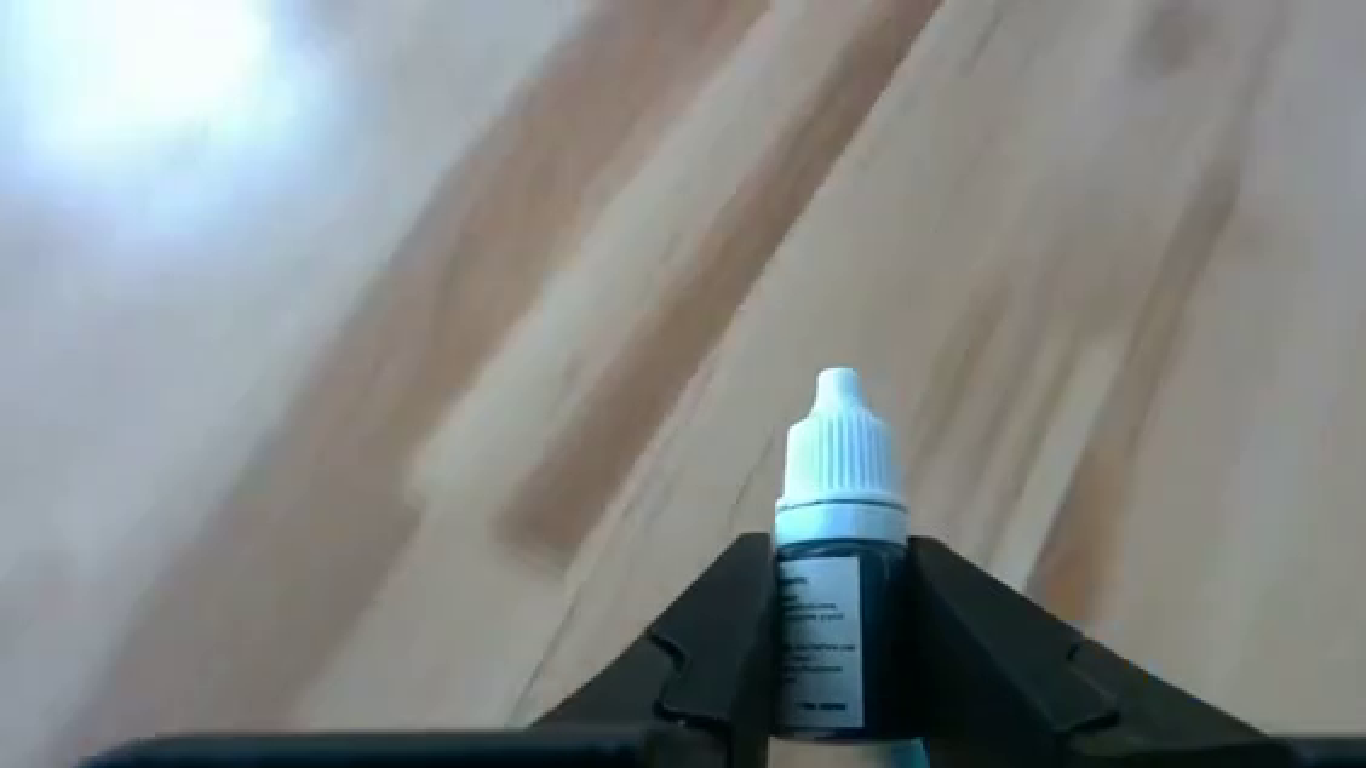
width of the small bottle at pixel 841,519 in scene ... 1.7 centimetres
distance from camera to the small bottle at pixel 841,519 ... 10.0 centimetres
